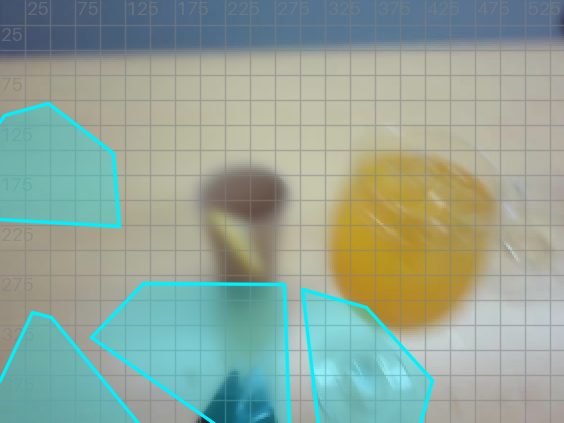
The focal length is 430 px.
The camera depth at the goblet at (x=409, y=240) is 18.8 centimeters.
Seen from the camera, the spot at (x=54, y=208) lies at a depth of 45.6 centimeters.
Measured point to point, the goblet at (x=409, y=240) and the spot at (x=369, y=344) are 19.2 centimeters apart.
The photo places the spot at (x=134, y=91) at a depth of 63.0 centimeters.
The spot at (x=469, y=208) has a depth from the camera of 19.6 centimeters.
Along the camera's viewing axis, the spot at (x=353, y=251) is 20.8 centimeters out.
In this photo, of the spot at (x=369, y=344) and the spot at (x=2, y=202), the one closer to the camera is the spot at (x=369, y=344).
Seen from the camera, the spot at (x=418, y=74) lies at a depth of 69.1 centimeters.
